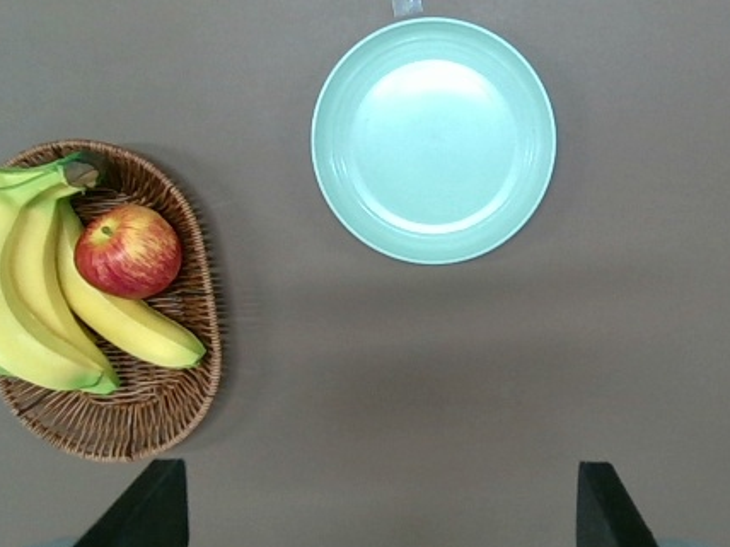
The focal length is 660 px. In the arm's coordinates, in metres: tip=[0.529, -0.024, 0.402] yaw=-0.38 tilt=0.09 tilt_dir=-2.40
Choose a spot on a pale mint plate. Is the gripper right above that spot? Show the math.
Pale mint plate: pixel (434, 137)
Where the gripper would land: (433, 218)
Offset right in the image ≈ 0.001 m
Offset up in the image ≈ 0.067 m
Image right, in the arm's axes = (cos(yaw), sin(yaw)) = (cos(-0.38), sin(-0.38)) = (0.929, -0.371)
Image up, in the arm's axes = (-sin(yaw), cos(yaw)) = (0.371, 0.929)
Move = offset right * image right + offset up * image up = 0.001 * (0.929, -0.371) + 0.067 * (0.371, 0.929) = (0.026, 0.062) m
Target = tip + move = (0.529, -0.024) + (0.026, 0.062) = (0.555, 0.038) m
Distance to move = sqrt(0.026^2 + 0.062^2) = 0.067 m
Lined up (within 0.02 m)? 0.067 >= 0.02, so no
